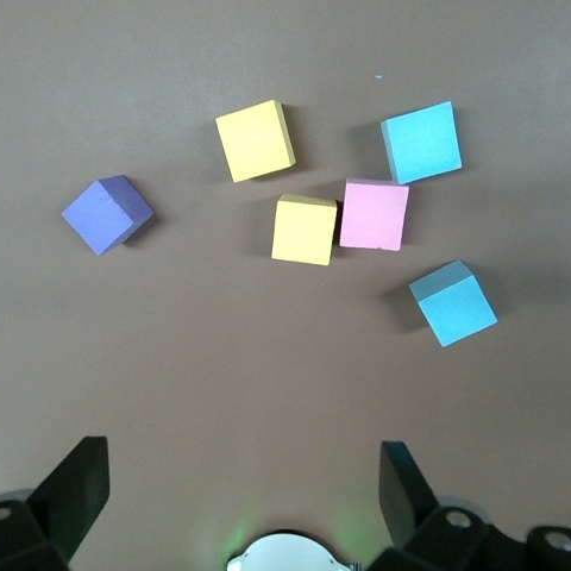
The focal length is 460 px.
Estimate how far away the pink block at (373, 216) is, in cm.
45.3
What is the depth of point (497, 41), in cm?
44.4
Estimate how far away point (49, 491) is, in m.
0.116
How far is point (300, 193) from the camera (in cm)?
51.4
